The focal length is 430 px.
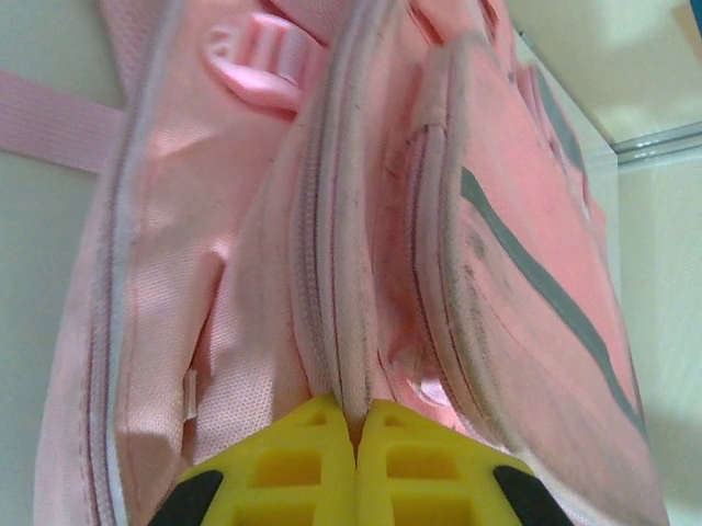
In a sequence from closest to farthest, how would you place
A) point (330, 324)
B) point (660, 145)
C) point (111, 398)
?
point (330, 324) < point (111, 398) < point (660, 145)

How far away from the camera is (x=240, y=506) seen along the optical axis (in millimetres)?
57

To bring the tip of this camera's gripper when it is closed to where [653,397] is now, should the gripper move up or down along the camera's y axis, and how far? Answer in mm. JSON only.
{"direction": "down", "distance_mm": 156}

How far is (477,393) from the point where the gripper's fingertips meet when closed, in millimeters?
40

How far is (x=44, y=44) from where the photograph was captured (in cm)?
15.3

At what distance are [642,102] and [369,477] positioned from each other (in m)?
0.695

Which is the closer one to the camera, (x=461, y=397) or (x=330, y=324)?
(x=330, y=324)

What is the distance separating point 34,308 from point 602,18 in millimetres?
558

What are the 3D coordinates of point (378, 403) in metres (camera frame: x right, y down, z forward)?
(0.005, 0.028, 0.086)

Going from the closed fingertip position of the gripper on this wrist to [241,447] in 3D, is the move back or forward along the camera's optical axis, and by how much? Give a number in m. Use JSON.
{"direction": "back", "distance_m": 0.023}

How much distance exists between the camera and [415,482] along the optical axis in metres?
0.060

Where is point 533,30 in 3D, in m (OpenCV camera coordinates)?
(0.203, -0.259, 0.476)

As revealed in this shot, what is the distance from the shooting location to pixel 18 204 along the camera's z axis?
0.148 meters

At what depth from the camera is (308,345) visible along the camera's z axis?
91 mm

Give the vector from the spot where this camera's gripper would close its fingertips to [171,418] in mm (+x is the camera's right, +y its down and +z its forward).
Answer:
(-50, 7, 23)

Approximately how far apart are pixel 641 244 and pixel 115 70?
72.1 cm

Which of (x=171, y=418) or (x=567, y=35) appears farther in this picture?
(x=567, y=35)

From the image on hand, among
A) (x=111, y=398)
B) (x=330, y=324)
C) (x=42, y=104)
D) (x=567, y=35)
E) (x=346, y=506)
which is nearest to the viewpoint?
(x=346, y=506)

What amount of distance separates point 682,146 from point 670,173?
0.041 metres

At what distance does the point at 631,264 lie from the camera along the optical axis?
65.4cm

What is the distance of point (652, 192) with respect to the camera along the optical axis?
0.656 m

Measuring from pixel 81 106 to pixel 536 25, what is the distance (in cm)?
48.1

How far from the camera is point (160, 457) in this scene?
0.114 m

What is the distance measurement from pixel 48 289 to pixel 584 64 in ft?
1.944

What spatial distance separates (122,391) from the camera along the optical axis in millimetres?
115

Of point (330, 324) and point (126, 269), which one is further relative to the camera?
point (126, 269)

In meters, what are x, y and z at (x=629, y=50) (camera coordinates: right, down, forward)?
(0.322, -0.245, 0.495)
